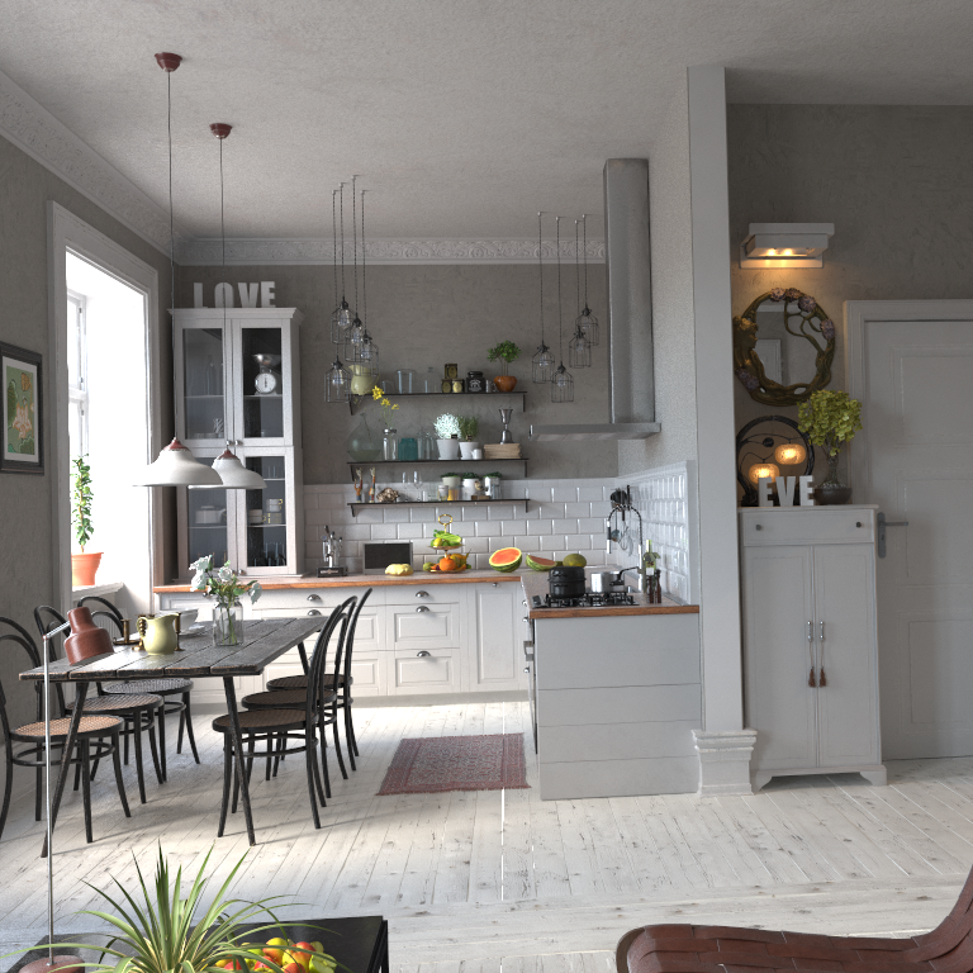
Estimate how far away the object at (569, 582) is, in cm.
530.3
